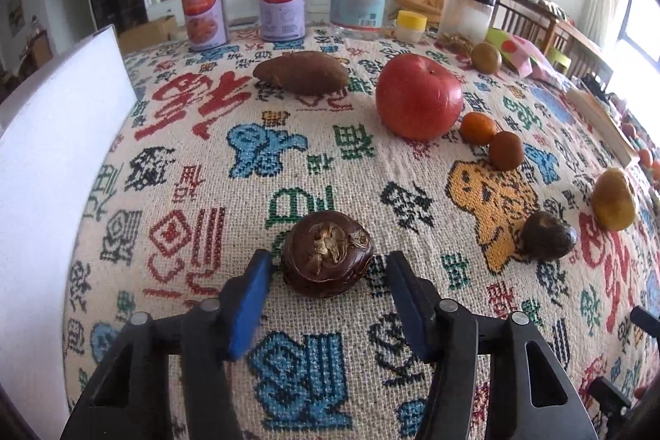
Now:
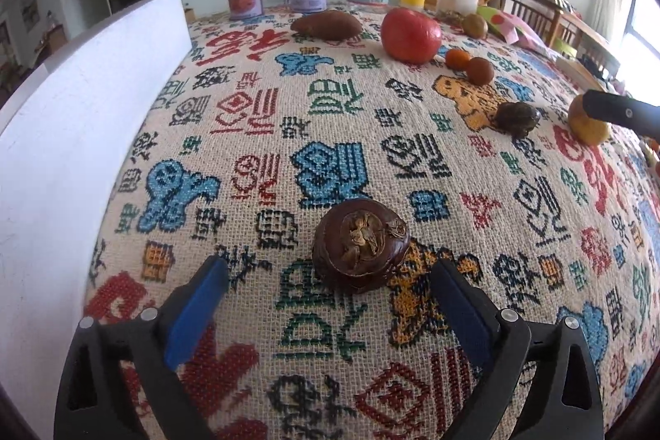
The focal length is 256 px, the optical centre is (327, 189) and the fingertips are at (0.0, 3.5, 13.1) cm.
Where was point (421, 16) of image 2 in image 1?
[436, 72]
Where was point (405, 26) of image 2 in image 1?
[415, 90]
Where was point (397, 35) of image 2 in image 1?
[401, 101]
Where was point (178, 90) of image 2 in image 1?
[111, 186]
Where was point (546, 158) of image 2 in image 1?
[569, 282]
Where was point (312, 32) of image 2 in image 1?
[280, 83]
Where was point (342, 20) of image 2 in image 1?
[323, 67]
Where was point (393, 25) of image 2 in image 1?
[396, 85]
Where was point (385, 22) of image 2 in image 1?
[384, 76]
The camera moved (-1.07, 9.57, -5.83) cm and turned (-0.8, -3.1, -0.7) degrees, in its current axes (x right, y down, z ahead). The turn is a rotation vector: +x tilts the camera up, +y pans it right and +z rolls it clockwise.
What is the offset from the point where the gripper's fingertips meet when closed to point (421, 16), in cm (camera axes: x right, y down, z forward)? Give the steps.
Match in image 1: (436, 72)
Lens distortion: too large to triangulate
Depth ~ 20.8 cm
Right of the camera ~ 9.7 cm
Down from the camera ~ -18.0 cm
From the fingertips = (right, down, depth) - fingertips = (9.7, -18.0, 20.8) - (0.0, 3.5, 13.1) = (9.7, -21.5, 7.7) cm
Between the fingers? no
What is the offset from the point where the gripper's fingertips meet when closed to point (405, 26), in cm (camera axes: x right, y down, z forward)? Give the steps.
Match in image 1: (415, 90)
Lens distortion: too large to triangulate
Depth ~ 20.6 cm
Right of the camera ~ 7.7 cm
Down from the camera ~ -16.1 cm
From the fingertips = (right, down, depth) - fingertips = (7.7, -16.1, 20.6) - (0.0, 3.5, 13.1) = (7.7, -19.6, 7.5) cm
Between the fingers? no
